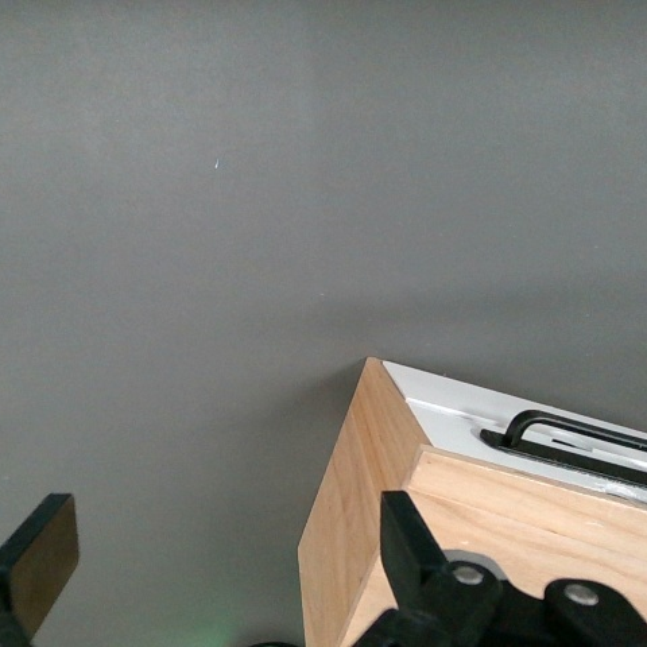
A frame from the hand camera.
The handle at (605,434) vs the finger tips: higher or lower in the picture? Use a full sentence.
The handle at (605,434) is higher in the picture.
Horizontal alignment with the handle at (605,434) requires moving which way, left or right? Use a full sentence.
To bring the tool in line with the handle at (605,434), nudge it right.
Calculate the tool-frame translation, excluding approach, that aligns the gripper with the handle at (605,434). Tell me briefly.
The gripper should go 285 mm right and 44 mm down.
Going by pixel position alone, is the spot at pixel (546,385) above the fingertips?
Yes.
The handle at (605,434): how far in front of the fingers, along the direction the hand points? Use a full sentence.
Ignoring sideways offset, the handle at (605,434) is ahead of the fingertips along the gripper's axis by 249 mm.
